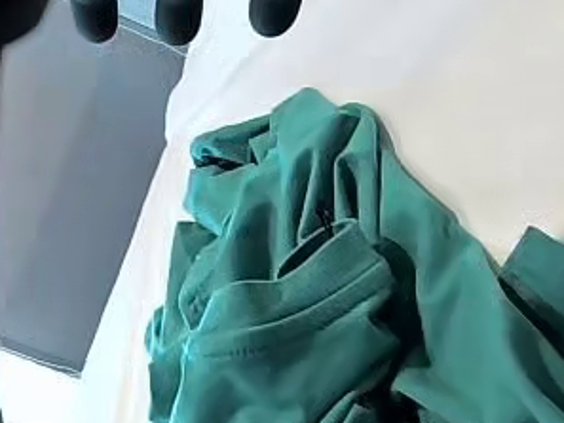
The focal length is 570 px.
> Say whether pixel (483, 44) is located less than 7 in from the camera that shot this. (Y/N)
N
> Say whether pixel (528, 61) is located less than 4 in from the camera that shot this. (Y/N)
N
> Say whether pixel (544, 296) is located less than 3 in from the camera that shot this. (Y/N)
N
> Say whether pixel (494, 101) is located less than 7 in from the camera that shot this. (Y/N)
N
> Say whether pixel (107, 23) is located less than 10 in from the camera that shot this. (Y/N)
Y
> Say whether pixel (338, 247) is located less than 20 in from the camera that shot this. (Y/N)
Y
